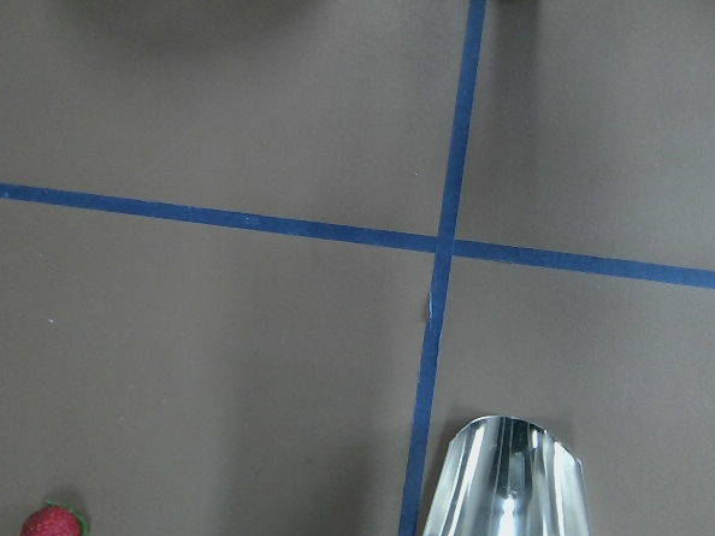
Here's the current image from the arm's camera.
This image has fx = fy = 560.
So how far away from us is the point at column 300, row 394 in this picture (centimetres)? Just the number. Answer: 33.7
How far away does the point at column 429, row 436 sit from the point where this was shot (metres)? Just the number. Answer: 0.328
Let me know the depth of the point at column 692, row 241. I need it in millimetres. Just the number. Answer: 318
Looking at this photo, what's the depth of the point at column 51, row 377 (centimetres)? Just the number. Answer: 35.5
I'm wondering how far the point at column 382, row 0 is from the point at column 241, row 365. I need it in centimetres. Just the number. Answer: 24.3
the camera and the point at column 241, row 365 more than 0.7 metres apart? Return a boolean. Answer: false
